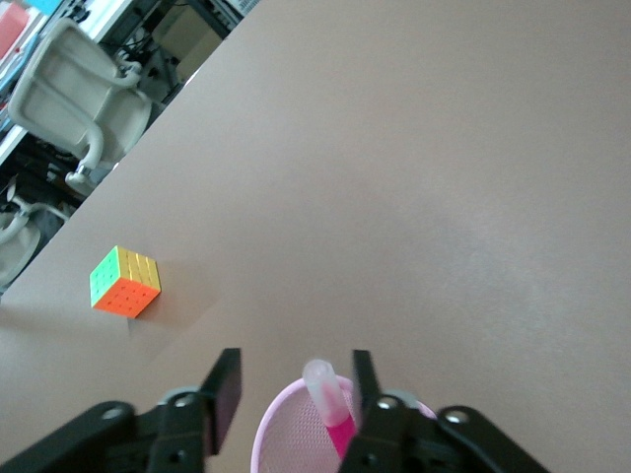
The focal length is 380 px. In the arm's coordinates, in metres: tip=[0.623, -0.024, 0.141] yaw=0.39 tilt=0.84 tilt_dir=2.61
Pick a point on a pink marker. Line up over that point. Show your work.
Pink marker: pixel (331, 414)
Going straight down, the gripper lands at: (325, 393)
Offset right in the image ≈ -0.004 m
Offset up in the image ≈ -0.008 m
Image right, in the arm's axes = (cos(yaw), sin(yaw)) = (cos(0.39), sin(0.39)) = (0.925, 0.380)
Image up, in the arm's axes = (-sin(yaw), cos(yaw)) = (-0.380, 0.925)
Move = offset right × image right + offset up × image up = -0.004 × (0.925, 0.380) + (-0.008) × (-0.380, 0.925) = (-0.001, -0.009) m
Goal = tip + move = (0.623, -0.024) + (-0.001, -0.009) = (0.622, -0.033) m
Distance to move = √((-0.001)² + (-0.009)²) = 0.009 m
Lined up to begin with (within 0.02 m)? 0.009 < 0.02, so yes
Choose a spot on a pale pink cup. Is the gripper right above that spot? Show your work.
Pale pink cup: pixel (268, 439)
Going straight down, the gripper lands at: (325, 393)
Offset right in the image ≈ -0.058 m
Offset up in the image ≈ -0.016 m
Image right, in the arm's axes = (cos(yaw), sin(yaw)) = (cos(0.39), sin(0.39)) = (0.925, 0.380)
Image up, in the arm's axes = (-sin(yaw), cos(yaw)) = (-0.380, 0.925)
Move = offset right × image right + offset up × image up = -0.058 × (0.925, 0.380) + (-0.016) × (-0.380, 0.925) = (-0.048, -0.037) m
Goal = tip + move = (0.623, -0.024) + (-0.048, -0.037) = (0.575, -0.061) m
Distance to move = √((-0.048)² + (-0.037)²) = 0.061 m
Lined up (within 0.02 m)? 0.061 ≥ 0.02, so no
